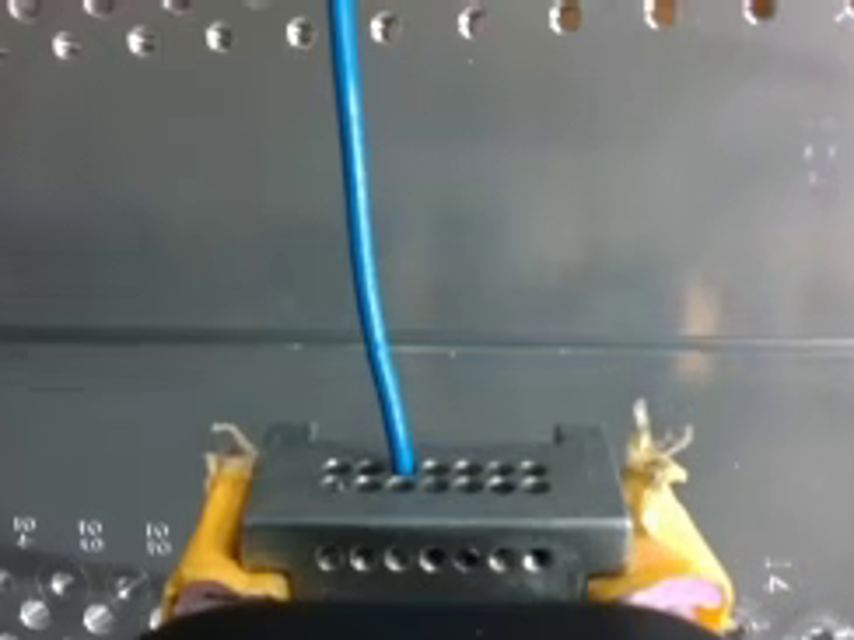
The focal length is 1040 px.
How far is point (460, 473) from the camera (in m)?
0.13
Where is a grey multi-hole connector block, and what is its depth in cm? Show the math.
Location: (502, 526)
Edges: (246, 510), (628, 515)
Span in pixels = sqrt((628 - 246)**2 + (515 - 510)**2) = 382 px
Real span ~ 4.3 cm
Depth = focal length * real span / span in pixels = 1040 * 4.3 / 382 = 11.7 cm
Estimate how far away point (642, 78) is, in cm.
22.7
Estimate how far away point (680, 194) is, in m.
0.23
